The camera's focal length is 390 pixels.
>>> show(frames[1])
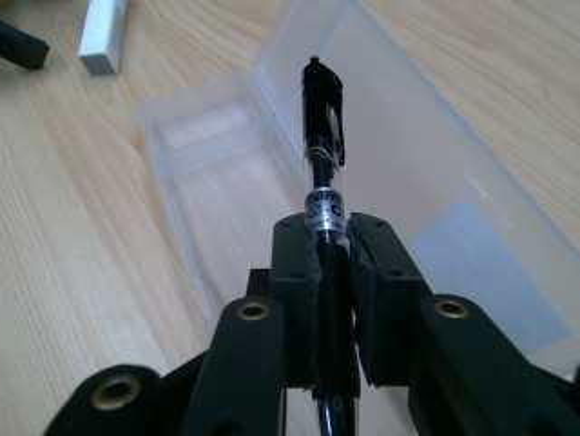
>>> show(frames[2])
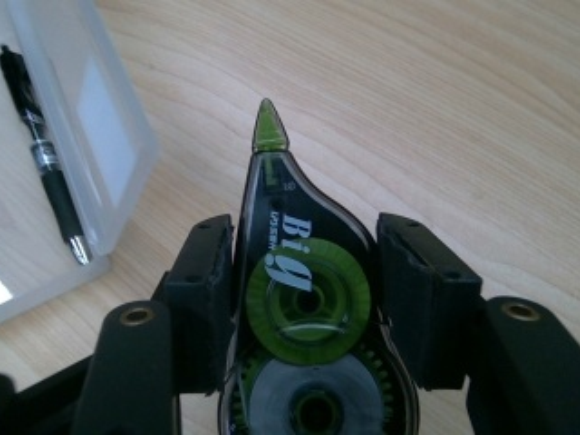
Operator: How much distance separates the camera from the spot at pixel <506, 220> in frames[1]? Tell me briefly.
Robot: The spot at pixel <506, 220> in frames[1] sits about 202 mm away.
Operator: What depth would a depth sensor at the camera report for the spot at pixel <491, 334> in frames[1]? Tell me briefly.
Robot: The depth is 63 mm.
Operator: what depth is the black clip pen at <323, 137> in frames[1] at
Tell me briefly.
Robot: I'd estimate 125 mm.
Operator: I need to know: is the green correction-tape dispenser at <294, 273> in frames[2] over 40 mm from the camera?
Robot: Yes.
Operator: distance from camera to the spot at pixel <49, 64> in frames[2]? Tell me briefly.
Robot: 222 mm from the camera.
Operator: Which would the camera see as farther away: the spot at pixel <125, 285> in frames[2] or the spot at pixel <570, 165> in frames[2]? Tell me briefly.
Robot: That's the spot at pixel <570, 165> in frames[2].
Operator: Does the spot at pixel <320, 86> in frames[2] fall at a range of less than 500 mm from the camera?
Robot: Yes.
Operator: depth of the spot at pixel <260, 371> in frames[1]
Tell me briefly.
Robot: It's about 57 mm away.
